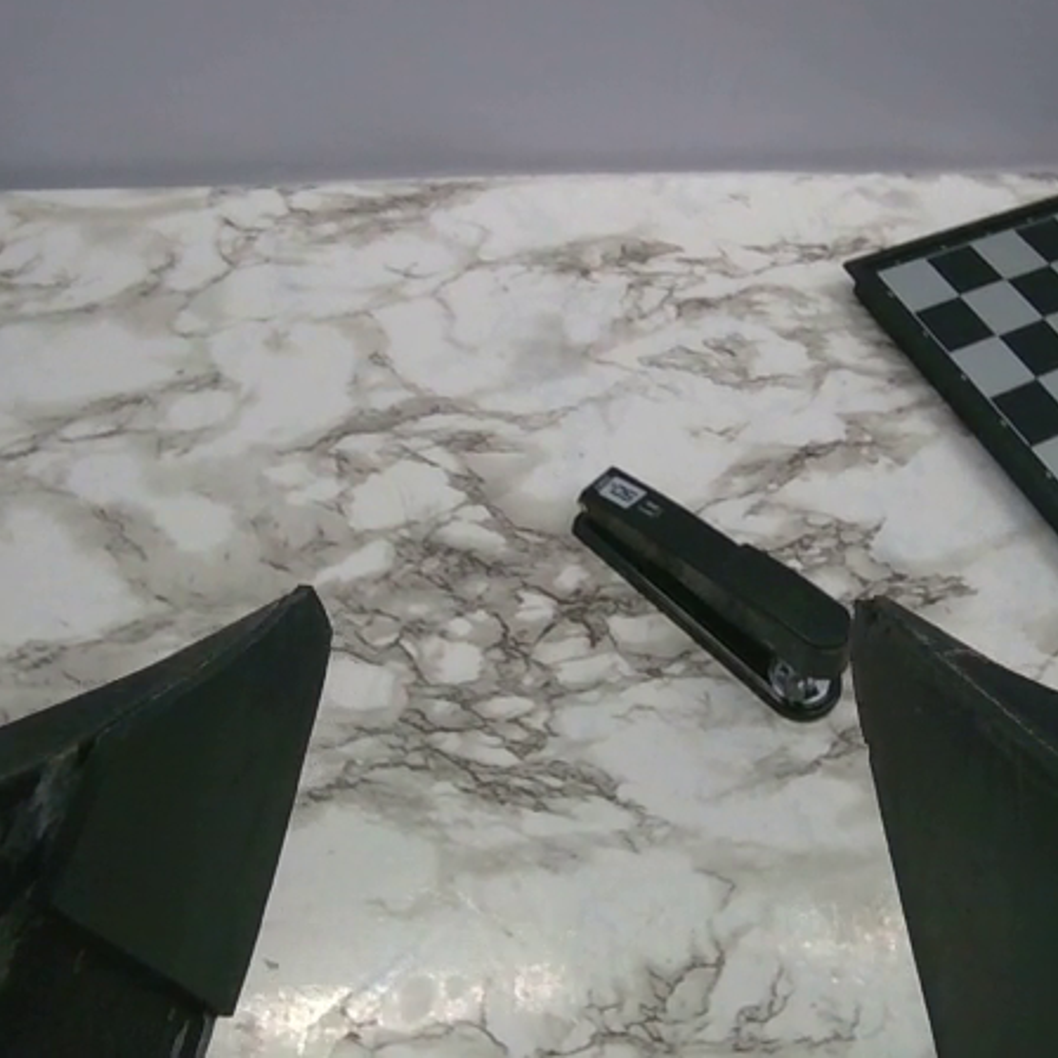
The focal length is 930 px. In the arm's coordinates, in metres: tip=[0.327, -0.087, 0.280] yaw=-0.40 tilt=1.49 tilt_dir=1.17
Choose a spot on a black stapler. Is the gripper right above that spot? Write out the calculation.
Black stapler: at (752, 610)
Going straight down, the gripper lands at: (567, 935)
Gap right in the image ≈ 0.073 m
Gap up in the image ≈ 0.119 m
Image right, in the arm's axes = (cos(yaw), sin(yaw)) = (cos(-0.40), sin(-0.40)) = (0.921, -0.389)
Image up, in the arm's axes = (-sin(yaw), cos(yaw)) = (0.389, 0.921)
Move = gap right · image right + gap up · image up = 0.073 · (0.921, -0.389) + 0.119 · (0.389, 0.921) = (0.114, 0.081) m
Target = tip + move = (0.327, -0.087) + (0.114, 0.081) = (0.441, -0.006) m
Length of the move = √(0.114² + 0.081²) = 0.140 m
Lined up (within 0.02 m)? 0.140 ≥ 0.02, so no
